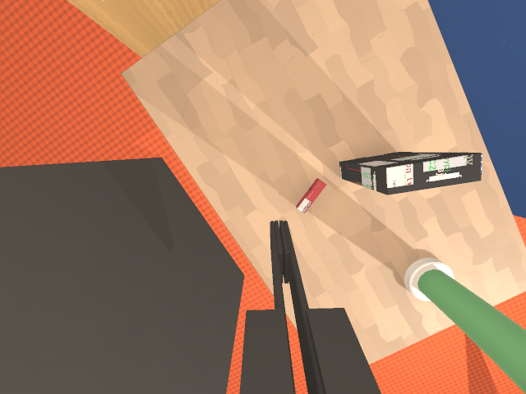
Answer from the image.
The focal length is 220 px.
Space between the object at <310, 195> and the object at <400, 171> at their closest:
1.3 inches
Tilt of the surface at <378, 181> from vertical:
0 deg
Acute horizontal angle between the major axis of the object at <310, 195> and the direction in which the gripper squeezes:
54 deg
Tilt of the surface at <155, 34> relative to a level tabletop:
90 deg
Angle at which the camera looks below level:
78 deg
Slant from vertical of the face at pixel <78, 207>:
0 deg
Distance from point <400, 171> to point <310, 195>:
6.7 inches
